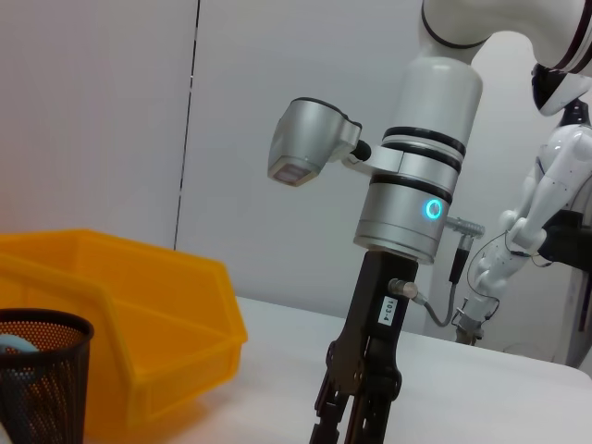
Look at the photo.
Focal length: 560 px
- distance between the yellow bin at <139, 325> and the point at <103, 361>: 0.148 m
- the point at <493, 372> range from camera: 0.672 m
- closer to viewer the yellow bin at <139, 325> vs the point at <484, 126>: the yellow bin at <139, 325>
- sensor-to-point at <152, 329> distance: 0.533 m
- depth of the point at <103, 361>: 0.393 m
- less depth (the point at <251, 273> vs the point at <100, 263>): the point at <100, 263>
